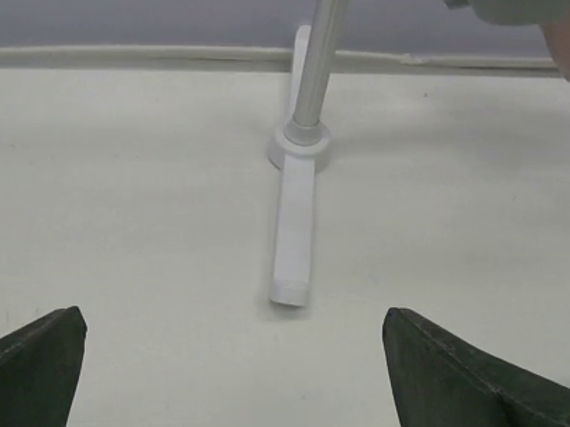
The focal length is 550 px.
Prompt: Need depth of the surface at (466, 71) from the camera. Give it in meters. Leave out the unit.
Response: 0.69

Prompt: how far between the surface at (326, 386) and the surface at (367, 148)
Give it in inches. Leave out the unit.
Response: 10

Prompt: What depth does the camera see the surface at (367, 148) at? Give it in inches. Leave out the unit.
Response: 23

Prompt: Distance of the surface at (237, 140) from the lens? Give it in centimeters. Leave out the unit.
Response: 55

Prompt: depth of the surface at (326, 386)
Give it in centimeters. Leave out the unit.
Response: 40

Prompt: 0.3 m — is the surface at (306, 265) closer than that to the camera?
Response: No.

